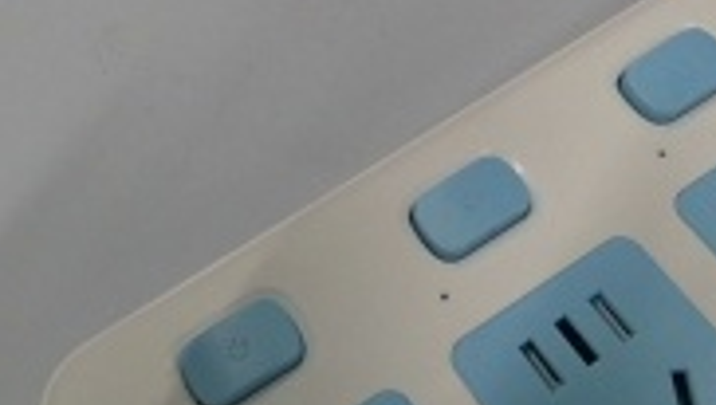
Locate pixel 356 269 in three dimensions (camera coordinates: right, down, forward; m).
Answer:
(-0.001, 0.010, 0.132)

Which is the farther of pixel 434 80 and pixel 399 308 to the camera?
pixel 434 80

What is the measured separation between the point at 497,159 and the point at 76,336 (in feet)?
0.278

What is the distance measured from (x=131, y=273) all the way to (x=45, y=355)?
2.2cm

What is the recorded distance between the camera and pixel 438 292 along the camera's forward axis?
0.130 metres

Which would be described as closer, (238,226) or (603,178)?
(603,178)

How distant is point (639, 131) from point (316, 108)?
0.208 ft

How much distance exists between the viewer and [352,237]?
13.4 cm

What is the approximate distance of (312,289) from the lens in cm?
13.2

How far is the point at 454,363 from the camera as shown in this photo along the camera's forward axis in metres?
0.126

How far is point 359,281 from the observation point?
13.1 centimetres

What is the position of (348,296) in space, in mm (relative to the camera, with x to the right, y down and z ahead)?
(-2, 14, 131)

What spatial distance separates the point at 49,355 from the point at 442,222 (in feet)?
0.260

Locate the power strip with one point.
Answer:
[639, 355]

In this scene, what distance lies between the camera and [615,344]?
0.413 ft

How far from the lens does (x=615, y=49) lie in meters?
0.141

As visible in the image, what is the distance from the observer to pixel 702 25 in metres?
0.142
